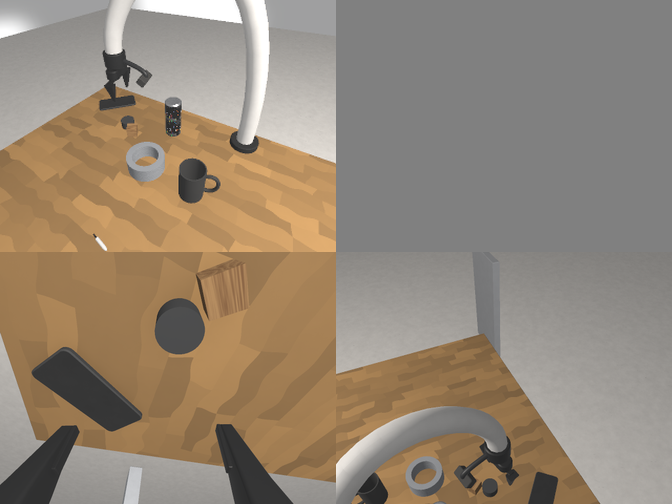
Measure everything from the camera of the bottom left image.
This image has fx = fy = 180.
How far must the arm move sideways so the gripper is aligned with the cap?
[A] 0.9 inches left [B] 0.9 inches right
[B]
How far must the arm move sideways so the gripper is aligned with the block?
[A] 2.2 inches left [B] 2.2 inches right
[B]
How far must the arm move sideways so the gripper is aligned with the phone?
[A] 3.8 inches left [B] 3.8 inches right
[A]
